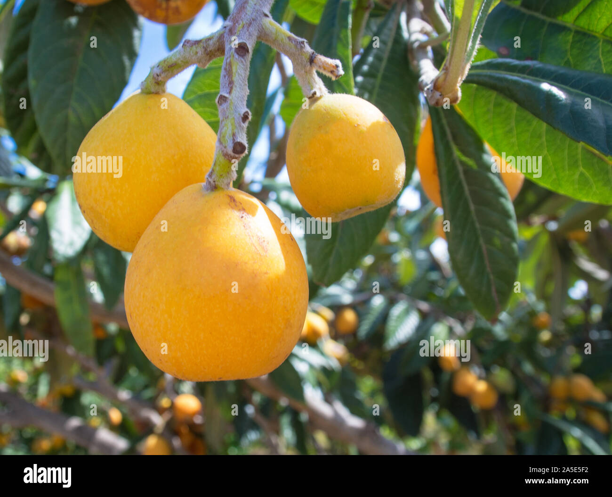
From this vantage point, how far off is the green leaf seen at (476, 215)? 26.9 cm
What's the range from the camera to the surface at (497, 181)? 26.8 cm
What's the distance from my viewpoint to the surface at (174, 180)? 18.4 cm
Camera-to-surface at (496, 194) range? 26.7 cm
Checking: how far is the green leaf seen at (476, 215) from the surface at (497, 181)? 1.5 cm
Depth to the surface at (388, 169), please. 18.4 cm
